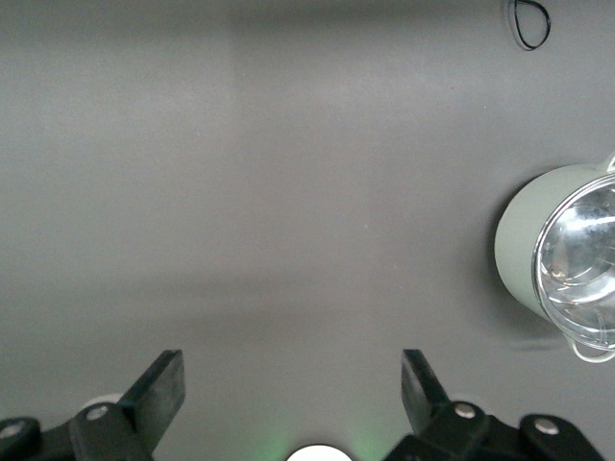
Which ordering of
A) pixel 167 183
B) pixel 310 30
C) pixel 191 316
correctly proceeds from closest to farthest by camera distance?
pixel 310 30 < pixel 167 183 < pixel 191 316

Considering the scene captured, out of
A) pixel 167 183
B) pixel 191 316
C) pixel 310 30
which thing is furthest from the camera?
pixel 191 316

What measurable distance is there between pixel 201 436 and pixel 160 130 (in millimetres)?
563

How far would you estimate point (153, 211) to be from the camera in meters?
0.618

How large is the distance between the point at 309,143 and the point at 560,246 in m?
0.423

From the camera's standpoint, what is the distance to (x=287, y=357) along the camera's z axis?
0.662 metres

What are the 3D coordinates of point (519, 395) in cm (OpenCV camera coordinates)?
(37.7, 29.5, 66.4)

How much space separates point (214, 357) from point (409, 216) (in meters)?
0.422

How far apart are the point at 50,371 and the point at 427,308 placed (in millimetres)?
694

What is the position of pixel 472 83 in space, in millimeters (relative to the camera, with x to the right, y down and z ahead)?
(249, -229, 566)

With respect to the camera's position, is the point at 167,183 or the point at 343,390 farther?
the point at 343,390

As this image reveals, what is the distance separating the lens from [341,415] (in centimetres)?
68.2

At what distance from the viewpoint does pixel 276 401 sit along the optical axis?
68.0 cm

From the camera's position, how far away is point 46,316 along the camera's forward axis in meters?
0.660

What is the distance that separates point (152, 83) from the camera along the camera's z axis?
1.899ft

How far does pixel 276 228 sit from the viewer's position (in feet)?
2.024

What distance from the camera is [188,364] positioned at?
670 mm

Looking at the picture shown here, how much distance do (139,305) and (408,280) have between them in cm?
47.0

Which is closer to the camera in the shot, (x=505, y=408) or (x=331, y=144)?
(x=331, y=144)

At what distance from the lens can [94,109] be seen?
1.933 ft

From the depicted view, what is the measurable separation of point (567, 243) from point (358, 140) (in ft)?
1.178

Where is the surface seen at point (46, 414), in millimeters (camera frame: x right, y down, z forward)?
(-500, 347, 699)

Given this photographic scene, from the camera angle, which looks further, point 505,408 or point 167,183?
point 505,408
